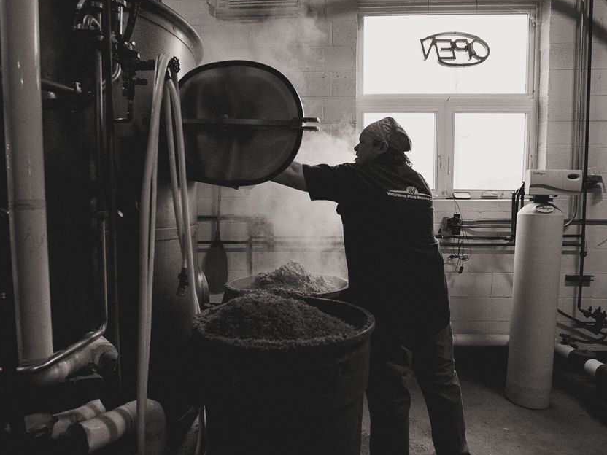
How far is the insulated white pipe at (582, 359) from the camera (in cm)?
260.9
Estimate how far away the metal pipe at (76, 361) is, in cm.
125.8
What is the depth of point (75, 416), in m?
1.298
